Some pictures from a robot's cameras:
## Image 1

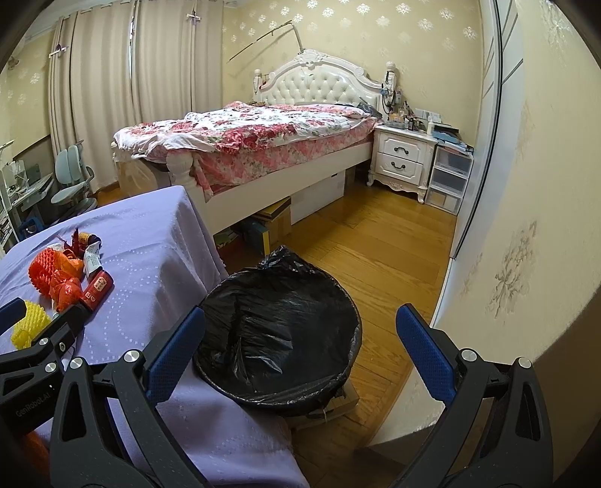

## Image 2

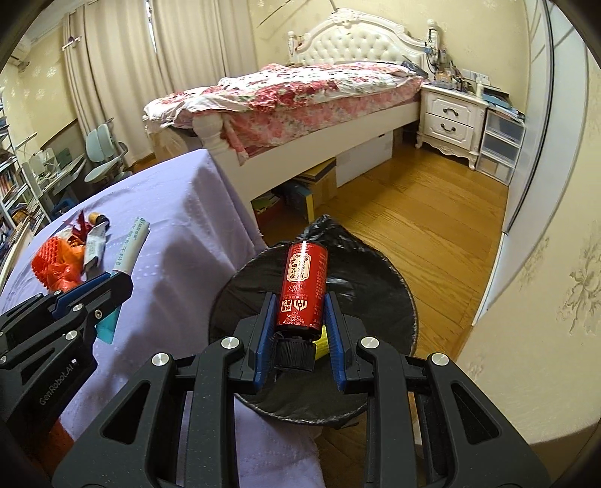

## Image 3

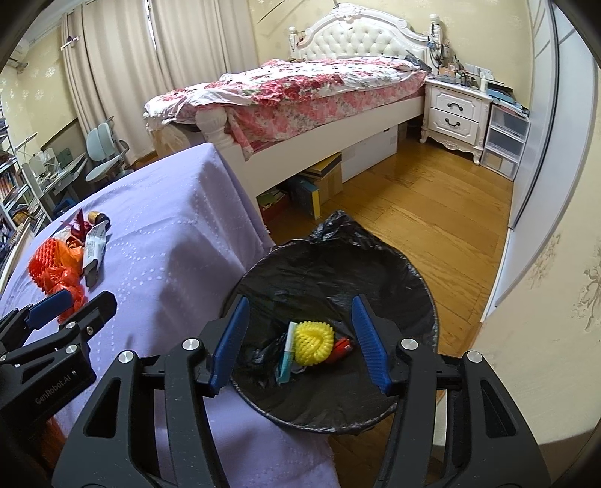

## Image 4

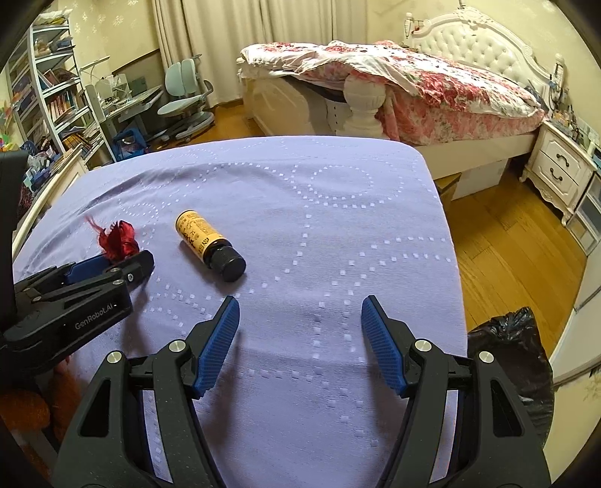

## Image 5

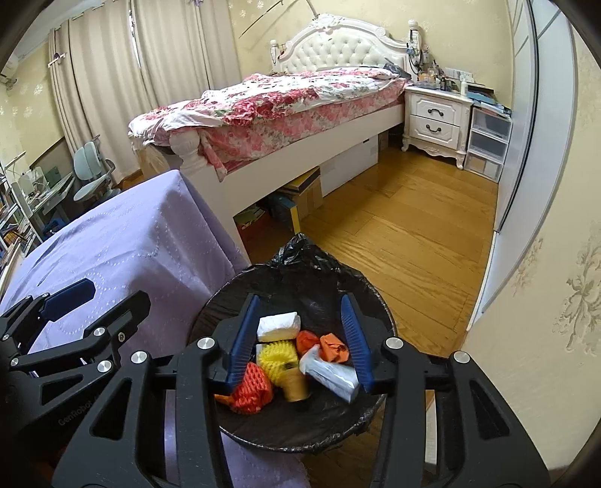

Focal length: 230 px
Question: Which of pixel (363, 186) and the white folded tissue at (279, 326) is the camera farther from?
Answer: pixel (363, 186)

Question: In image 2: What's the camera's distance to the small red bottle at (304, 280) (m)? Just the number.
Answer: 0.115

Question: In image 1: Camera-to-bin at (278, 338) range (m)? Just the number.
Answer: 0.405

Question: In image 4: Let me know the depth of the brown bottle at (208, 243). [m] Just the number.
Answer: 0.141

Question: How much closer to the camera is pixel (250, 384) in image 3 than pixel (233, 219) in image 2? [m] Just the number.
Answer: 0.193

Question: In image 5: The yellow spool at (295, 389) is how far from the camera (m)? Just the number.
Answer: 0.259

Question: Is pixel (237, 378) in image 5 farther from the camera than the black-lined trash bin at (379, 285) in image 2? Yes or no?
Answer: No.

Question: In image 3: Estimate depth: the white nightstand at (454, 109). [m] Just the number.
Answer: 1.189

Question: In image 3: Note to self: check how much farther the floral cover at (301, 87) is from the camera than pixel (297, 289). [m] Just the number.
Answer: 0.348

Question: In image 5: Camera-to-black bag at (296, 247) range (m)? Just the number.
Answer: 0.343

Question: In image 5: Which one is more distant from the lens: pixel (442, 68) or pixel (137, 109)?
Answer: pixel (137, 109)

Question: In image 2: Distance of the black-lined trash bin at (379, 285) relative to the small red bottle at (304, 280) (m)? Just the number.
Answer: 0.230

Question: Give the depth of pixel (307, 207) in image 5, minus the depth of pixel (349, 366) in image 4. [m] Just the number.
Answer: 1.029

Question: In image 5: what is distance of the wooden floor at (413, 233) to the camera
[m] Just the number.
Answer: 1.003

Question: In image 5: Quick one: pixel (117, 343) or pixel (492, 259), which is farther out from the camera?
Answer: pixel (492, 259)

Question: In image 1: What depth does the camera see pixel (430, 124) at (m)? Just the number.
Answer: 1.540

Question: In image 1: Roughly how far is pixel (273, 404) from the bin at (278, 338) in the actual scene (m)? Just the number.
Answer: 0.177

